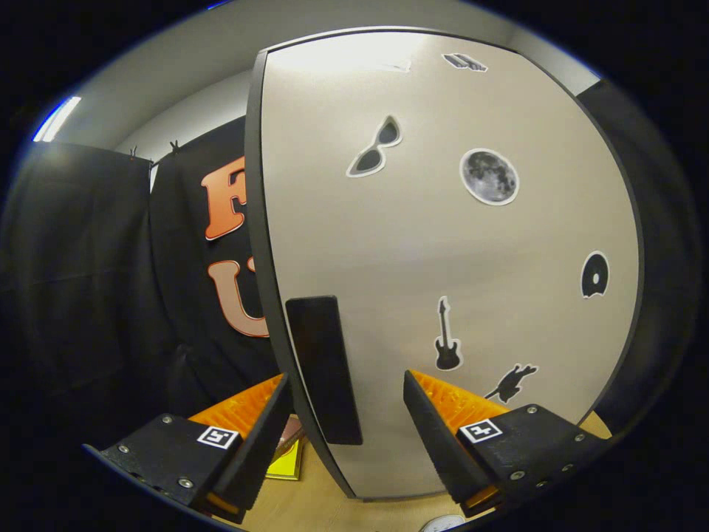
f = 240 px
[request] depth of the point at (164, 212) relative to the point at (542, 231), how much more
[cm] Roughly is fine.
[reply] Around 58 cm.
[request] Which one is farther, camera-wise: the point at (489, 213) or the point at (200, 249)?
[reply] The point at (200, 249).
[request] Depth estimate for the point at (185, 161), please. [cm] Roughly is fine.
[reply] Around 72 cm.
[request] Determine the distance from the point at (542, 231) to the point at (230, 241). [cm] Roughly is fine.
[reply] Around 79 cm.
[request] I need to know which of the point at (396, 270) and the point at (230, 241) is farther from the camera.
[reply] The point at (230, 241).
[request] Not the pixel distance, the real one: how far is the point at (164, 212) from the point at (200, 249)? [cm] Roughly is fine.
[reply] Around 28 cm.
